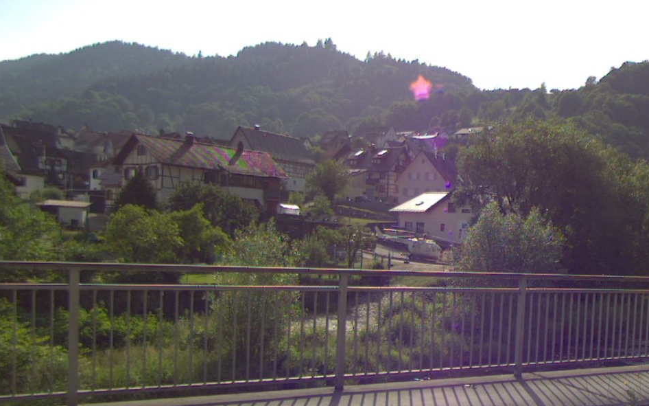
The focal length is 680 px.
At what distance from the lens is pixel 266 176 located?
8162cm

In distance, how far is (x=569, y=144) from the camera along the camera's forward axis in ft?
180

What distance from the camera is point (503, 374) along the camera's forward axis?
7151 millimetres

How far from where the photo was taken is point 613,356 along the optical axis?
8484 mm

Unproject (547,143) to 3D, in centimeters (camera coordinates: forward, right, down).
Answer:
(5486, 1857, -486)

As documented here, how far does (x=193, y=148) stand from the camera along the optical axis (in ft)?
255

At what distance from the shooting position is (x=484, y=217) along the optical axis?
1672 inches

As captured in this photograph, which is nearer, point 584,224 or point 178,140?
point 584,224

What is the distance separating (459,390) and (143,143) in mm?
72250

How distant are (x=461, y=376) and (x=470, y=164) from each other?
5448cm

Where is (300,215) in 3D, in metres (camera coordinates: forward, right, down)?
(70.22, -2.16, 1.27)

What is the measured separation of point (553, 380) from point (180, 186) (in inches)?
2339

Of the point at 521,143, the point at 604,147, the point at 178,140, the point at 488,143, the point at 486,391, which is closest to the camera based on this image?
the point at 486,391

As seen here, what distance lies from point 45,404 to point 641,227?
56852 millimetres

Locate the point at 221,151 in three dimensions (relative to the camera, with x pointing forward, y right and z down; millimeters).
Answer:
(80158, -11016, -5348)

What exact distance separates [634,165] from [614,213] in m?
15.8

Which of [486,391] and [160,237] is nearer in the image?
[486,391]

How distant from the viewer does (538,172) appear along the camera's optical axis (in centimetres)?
5547

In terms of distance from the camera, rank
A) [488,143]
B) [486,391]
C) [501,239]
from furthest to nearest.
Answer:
[488,143]
[501,239]
[486,391]

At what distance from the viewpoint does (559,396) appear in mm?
6201

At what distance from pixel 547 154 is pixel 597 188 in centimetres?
528

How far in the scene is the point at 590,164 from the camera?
54.8m
